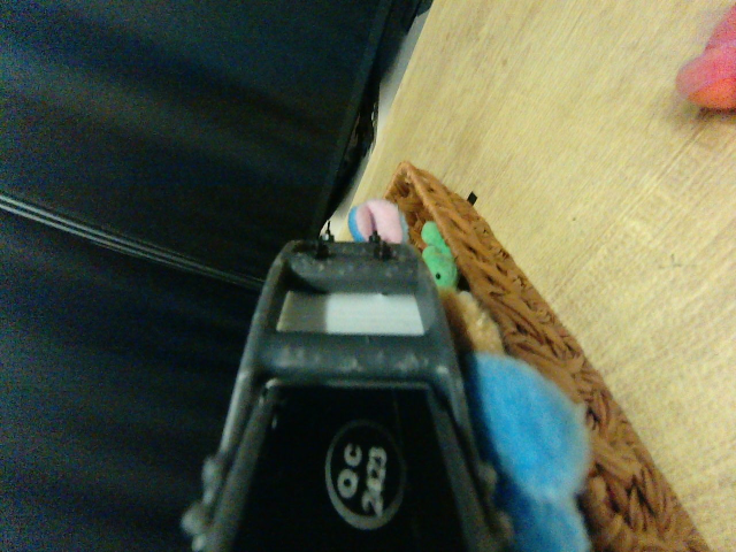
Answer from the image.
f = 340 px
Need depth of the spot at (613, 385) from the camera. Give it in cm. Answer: Approximately 15.6 centimetres.
